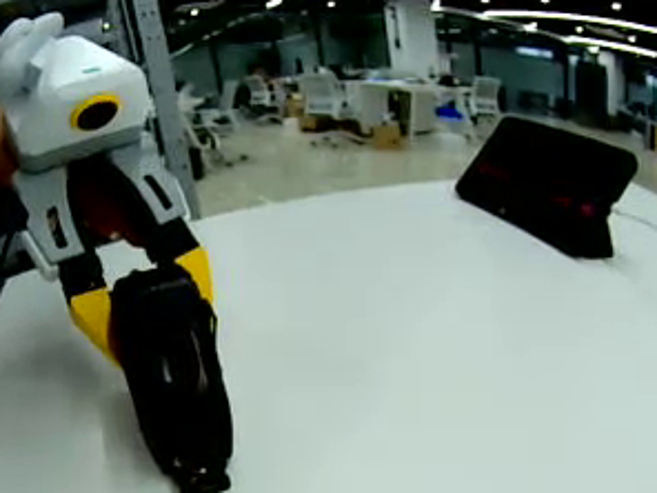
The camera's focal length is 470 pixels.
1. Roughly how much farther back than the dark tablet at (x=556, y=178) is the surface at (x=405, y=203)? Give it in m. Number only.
0.082
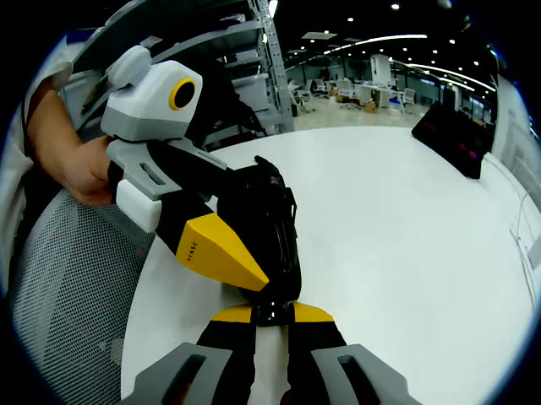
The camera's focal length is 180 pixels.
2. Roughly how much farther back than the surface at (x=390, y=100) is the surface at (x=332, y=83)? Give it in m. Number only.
0.918
